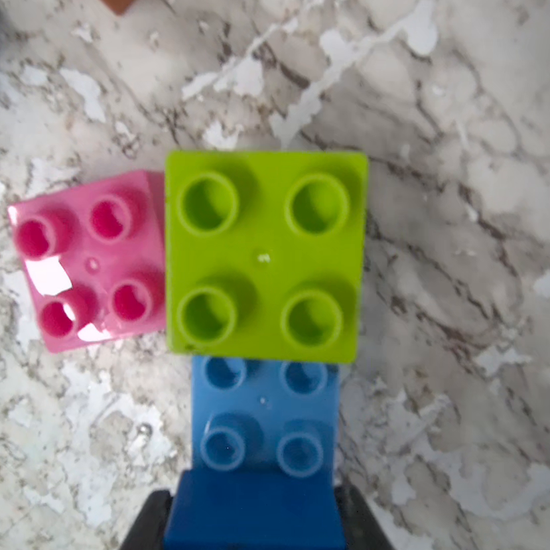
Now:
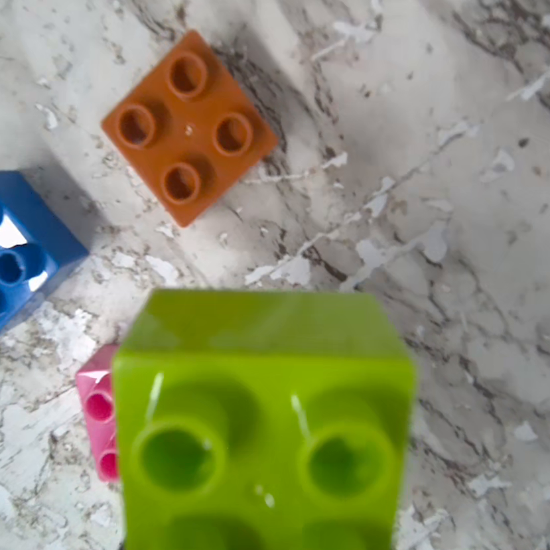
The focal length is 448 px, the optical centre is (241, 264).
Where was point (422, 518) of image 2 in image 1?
[416, 407]
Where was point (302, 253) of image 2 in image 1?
[252, 53]
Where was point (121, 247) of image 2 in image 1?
[30, 58]
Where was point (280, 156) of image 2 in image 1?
out of view
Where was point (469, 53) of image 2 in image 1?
out of view
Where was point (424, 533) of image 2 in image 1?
[419, 427]
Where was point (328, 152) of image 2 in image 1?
out of view
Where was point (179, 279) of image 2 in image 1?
[101, 97]
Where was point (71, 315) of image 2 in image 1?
out of view
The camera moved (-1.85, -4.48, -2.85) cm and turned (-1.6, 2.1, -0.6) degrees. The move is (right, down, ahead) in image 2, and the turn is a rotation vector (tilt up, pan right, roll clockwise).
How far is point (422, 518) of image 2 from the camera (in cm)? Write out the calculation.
In image 1: (416, 407)
Lens distortion: small, but non-square pixels can throw off triangulation
Estimated depth ≈ 14.2 cm
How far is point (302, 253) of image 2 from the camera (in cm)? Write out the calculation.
In image 1: (252, 53)
Lens distortion: small, but non-square pixels can throw off triangulation
Estimated depth ≈ 13.0 cm
